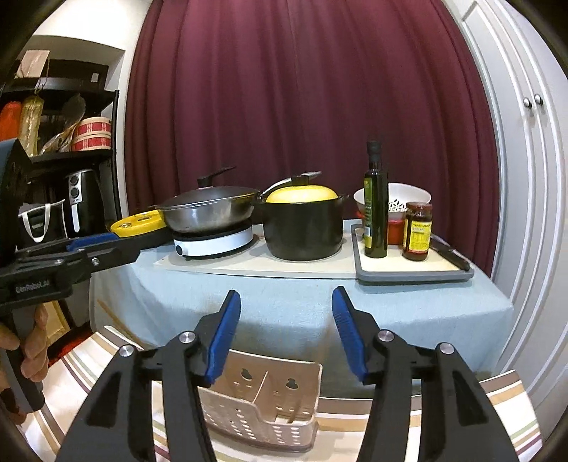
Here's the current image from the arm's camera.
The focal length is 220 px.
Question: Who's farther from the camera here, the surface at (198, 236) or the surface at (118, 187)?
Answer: the surface at (118, 187)

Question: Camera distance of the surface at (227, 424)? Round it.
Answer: about 0.20 meters

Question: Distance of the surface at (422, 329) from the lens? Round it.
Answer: about 0.32 meters

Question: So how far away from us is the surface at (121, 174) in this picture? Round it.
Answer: about 0.87 meters

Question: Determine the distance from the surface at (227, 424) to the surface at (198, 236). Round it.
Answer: about 0.46 meters

